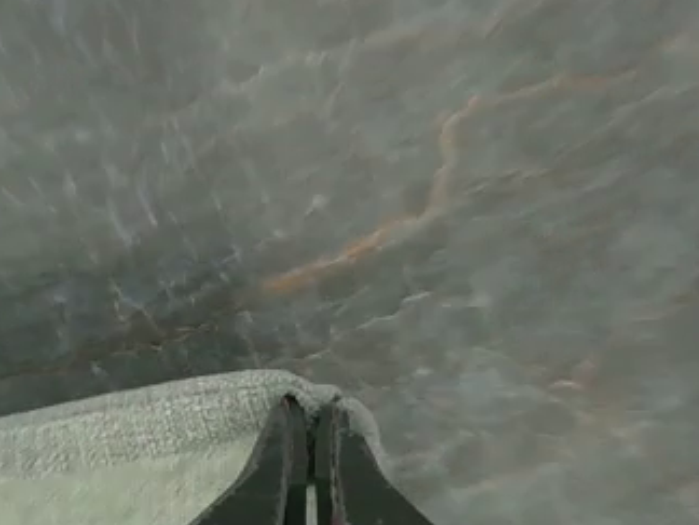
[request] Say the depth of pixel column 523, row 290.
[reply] approximately 36.1 cm
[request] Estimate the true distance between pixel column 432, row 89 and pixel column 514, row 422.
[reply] approximately 14.6 cm
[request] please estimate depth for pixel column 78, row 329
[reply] approximately 33.1 cm
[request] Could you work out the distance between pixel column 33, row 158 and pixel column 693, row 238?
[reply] approximately 28.4 cm
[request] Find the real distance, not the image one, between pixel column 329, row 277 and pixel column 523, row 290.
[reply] approximately 8.3 cm
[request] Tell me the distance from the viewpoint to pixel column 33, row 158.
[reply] approximately 34.0 cm
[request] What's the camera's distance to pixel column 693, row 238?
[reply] approximately 37.7 cm
